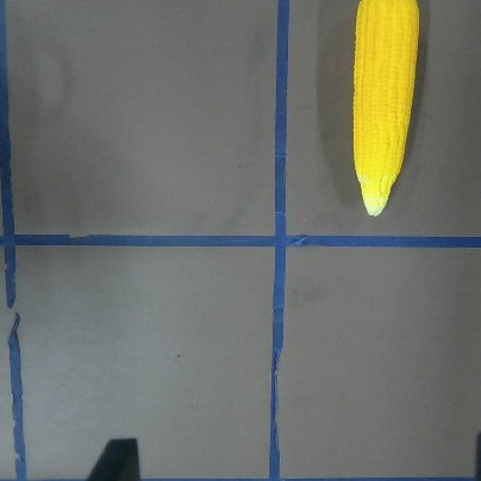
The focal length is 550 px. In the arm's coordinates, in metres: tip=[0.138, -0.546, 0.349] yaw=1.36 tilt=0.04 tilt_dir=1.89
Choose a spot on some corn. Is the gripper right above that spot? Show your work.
Corn: at (388, 12)
Where the gripper would land: (265, 280)
Error right in the image ~ 0.101 m
Error up in the image ~ 0.220 m
Image right, in the arm's axes = (cos(yaw), sin(yaw)) = (cos(1.36), sin(1.36)) = (0.209, 0.978)
Image up, in the arm's axes = (-sin(yaw), cos(yaw)) = (-0.978, 0.209)
Move = error right * image right + error up * image up = 0.101 * (0.209, 0.978) + 0.220 * (-0.978, 0.209) = (-0.194, 0.145) m
New position = tip + move = (0.138, -0.546) + (-0.194, 0.145) = (-0.056, -0.401) m
Distance to move = sqrt((-0.194)**2 + 0.145**2) = 0.242 m
Lined up (within 0.02 m)? 0.242 >= 0.02, so no
